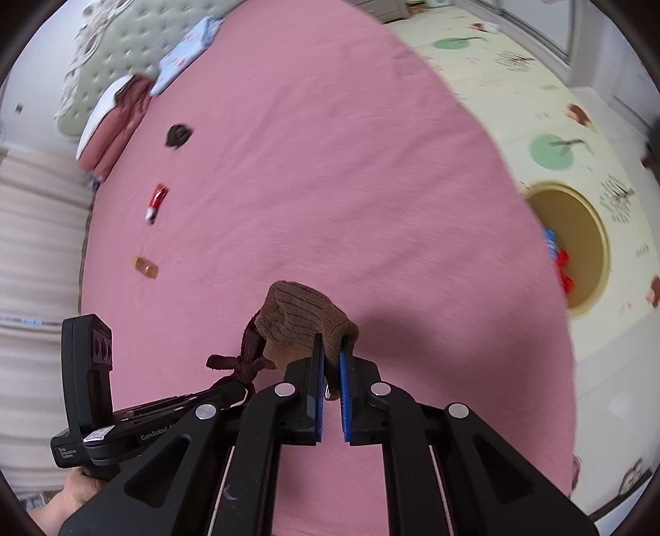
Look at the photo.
The distance between the lens and the point at column 241, row 268 is 34 cm.
The depth of the point at column 462, row 96 is 69 cm.
The estimated depth of the point at column 341, row 485 from the camera is 22 cm.
Going straight from the point at column 189, row 379 to the point at column 415, row 135 covers 49 cm.
Between the point at column 189, row 379 and the point at column 415, row 135, the object deeper in the scene is the point at column 189, row 379.
The vector from the point at column 341, row 485 to the point at column 186, row 344 has a length of 32 cm.
The real-world distance between the point at column 462, row 96 and the point at column 241, row 268 is approximately 101 cm.
Looking through the camera, the point at column 243, row 266 is about 34 cm away.
